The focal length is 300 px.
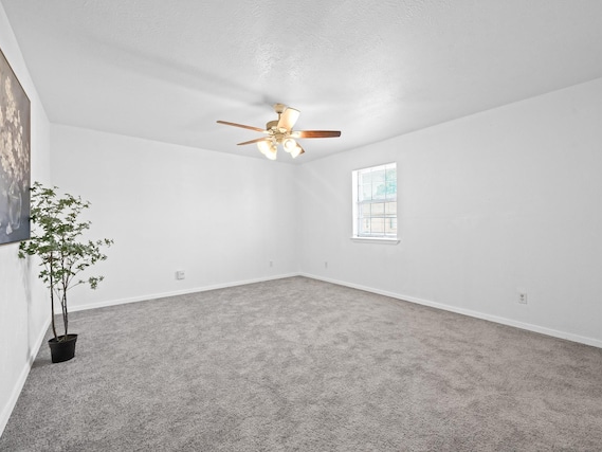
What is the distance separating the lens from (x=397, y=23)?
187 cm

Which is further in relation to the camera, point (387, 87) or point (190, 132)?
point (190, 132)

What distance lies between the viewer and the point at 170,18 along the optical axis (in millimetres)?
1878

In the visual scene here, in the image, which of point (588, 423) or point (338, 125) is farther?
point (338, 125)

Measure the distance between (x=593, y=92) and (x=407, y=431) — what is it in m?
3.28

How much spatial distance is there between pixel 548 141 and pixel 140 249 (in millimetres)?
5270

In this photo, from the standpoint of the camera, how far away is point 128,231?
14.5 ft

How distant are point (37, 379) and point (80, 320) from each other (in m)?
1.49

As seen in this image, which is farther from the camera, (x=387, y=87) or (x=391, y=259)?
(x=391, y=259)

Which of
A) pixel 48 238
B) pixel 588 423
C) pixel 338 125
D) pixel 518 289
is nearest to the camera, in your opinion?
pixel 588 423

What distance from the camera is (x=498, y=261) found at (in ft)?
10.7

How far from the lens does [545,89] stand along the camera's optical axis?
2.77m

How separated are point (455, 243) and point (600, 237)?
1330mm

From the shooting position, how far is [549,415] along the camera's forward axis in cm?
167

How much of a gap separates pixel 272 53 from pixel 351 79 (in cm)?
78

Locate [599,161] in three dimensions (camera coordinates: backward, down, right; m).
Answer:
(-2.56, -0.58, 2.69)

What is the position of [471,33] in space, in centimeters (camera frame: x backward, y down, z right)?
(-196, -131, 116)

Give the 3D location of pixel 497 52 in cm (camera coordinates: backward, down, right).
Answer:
(-218, -131, 149)

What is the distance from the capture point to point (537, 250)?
2.95m

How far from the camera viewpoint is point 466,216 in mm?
3543

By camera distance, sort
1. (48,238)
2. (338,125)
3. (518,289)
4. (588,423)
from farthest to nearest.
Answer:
(338,125) > (518,289) > (48,238) > (588,423)

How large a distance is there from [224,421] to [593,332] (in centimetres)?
325

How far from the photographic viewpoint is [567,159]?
108 inches
